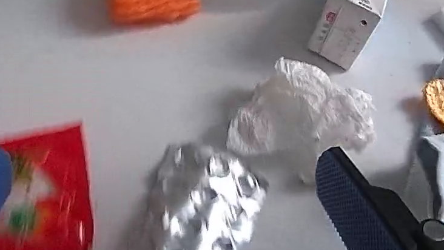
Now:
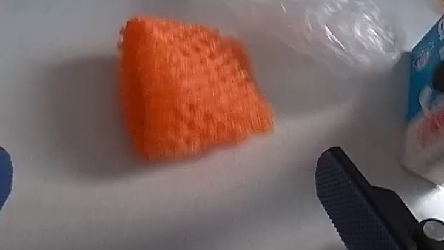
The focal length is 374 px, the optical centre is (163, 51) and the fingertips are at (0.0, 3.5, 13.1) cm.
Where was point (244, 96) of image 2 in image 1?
out of view
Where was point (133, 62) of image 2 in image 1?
out of view
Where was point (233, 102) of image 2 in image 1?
out of view
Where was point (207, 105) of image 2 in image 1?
out of view
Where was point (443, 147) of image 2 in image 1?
[340, 33]
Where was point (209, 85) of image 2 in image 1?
out of view
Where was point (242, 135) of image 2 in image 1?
[177, 10]
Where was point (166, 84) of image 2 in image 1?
out of view
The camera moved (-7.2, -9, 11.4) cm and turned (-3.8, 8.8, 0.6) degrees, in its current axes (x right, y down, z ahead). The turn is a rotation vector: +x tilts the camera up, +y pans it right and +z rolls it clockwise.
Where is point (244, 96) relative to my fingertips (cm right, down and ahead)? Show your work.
Match in image 1: out of view, so can't triangulate
Estimated depth ~ 17.2 cm
Right of the camera = (x - centre x) * depth / focal length = (244 - 163) * 17.2 / 374 = 3.7 cm
Down from the camera = (y - centre y) * depth / focal length = (96 - 51) * 17.2 / 374 = 2.1 cm
From the fingertips = (right, down, depth) - fingertips = (3.7, 2.1, 17.2) - (0.0, 3.5, 13.1) = (3.7, -1.4, 4.1) cm
If I closed now, would that point be between the fingertips? no
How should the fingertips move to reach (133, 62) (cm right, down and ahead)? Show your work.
Match in image 1: out of view, so can't triangulate
Estimated depth ~ 16.6 cm
Right of the camera = (x - centre x) * depth / focal length = (133 - 163) * 16.6 / 374 = -1.3 cm
Down from the camera = (y - centre y) * depth / focal length = (62 - 51) * 16.6 / 374 = 0.5 cm
From the fingertips = (right, down, depth) - fingertips = (-1.3, 0.5, 16.6) - (0.0, 3.5, 13.1) = (-1.3, -3.0, 3.5) cm
If I closed now, would that point be between the fingertips? no
